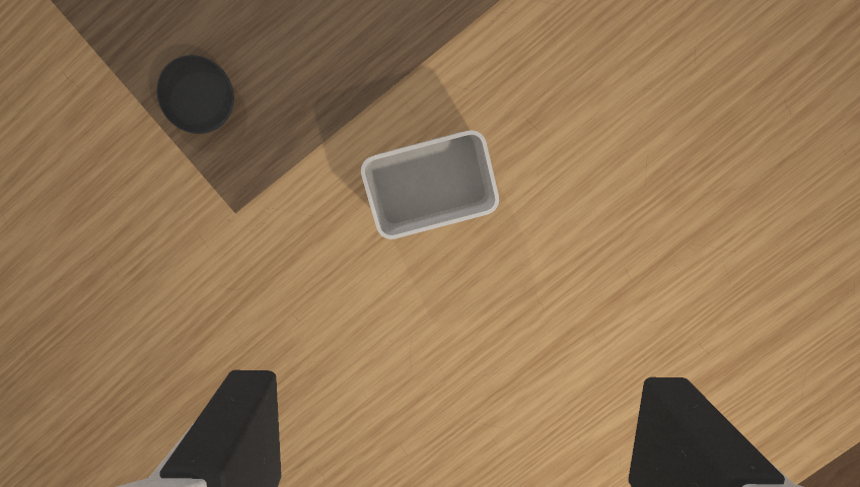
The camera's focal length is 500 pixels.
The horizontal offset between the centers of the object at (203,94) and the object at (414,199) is 22 centimetres.
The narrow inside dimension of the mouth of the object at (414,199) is 6 centimetres.
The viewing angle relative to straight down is 12°.
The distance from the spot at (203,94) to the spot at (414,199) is 21 centimetres.
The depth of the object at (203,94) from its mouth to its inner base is 1 centimetre.
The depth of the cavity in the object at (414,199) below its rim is 6 centimetres.
